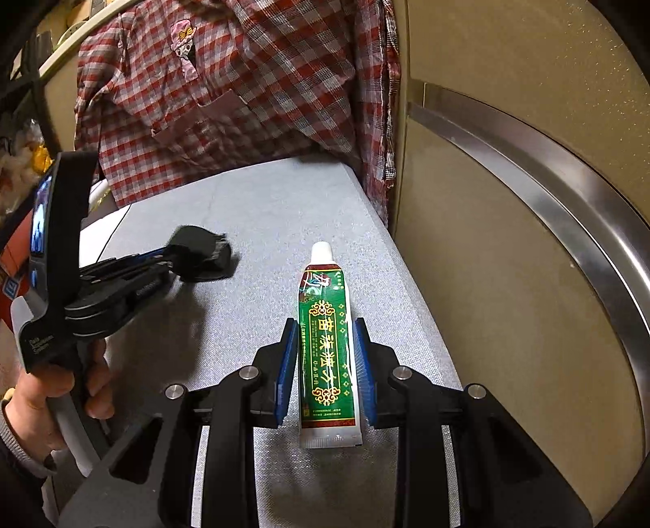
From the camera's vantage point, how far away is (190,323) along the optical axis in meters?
0.184

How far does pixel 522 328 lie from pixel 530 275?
1.17 inches

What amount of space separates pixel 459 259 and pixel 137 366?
271mm

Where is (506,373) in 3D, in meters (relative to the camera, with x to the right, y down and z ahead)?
(0.107, 0.063, 0.109)

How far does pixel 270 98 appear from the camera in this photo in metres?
0.270

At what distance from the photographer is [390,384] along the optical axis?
7.5 centimetres

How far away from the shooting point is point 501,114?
0.085 m

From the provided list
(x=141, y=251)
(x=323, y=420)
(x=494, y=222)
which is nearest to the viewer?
(x=323, y=420)

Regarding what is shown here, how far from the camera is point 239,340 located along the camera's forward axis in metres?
0.173

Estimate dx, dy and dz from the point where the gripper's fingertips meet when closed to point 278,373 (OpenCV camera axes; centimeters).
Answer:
(-1.7, 0.0, -5.0)

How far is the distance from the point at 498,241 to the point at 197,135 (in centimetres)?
54.7

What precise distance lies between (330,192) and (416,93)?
0.159 meters

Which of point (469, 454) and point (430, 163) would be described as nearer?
point (469, 454)

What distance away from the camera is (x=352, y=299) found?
0.617ft

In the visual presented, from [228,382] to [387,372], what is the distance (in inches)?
2.13

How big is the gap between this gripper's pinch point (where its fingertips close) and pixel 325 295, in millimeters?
22

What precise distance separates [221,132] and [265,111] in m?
0.133

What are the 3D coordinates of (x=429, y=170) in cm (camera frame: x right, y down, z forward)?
(8.4, -7.7, 17.8)

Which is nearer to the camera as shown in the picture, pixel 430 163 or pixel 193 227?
pixel 430 163

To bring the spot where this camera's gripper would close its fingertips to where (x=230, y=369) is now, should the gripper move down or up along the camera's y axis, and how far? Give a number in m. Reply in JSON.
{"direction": "down", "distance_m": 0.036}

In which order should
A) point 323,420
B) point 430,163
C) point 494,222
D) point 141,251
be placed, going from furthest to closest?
point 141,251 > point 430,163 > point 494,222 > point 323,420

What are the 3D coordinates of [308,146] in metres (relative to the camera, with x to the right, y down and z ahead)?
(-0.030, -0.216, 0.414)

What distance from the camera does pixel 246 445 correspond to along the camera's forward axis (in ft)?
0.159

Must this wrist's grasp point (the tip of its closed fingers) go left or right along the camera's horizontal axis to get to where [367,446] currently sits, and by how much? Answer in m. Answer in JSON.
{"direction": "right", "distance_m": 0.024}

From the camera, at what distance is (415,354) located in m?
0.153

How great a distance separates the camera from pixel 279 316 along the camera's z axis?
0.606 ft

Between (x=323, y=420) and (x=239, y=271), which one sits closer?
(x=323, y=420)
